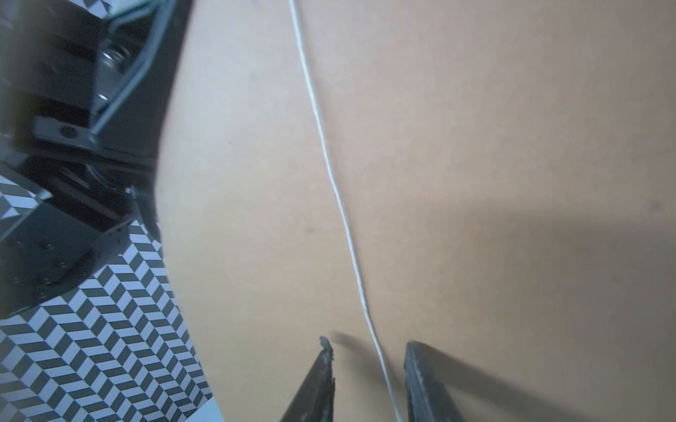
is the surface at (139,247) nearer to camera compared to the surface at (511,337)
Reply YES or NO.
NO
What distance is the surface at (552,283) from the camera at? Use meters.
0.068 m
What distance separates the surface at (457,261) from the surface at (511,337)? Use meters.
0.029 m
